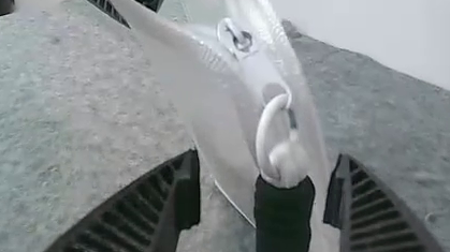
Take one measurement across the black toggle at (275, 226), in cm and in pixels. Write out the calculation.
Real size ~ 1.7 cm
Endpoints: (255, 226), (310, 227)
Size in pixels = sqrt((310 - 255)**2 + (227 - 226)**2) = 55 px
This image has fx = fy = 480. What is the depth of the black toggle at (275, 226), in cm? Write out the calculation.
Distance from the camera = focal length * real size / size in pixels = 480 * 1.7 / 55 = 14.8 cm
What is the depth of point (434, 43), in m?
0.474
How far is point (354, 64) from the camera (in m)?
0.460
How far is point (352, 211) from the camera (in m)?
0.103
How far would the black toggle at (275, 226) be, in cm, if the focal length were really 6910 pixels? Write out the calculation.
Distance from the camera = focal length * real size / size in pixels = 6910 * 1.7 / 55 = 213.6 cm
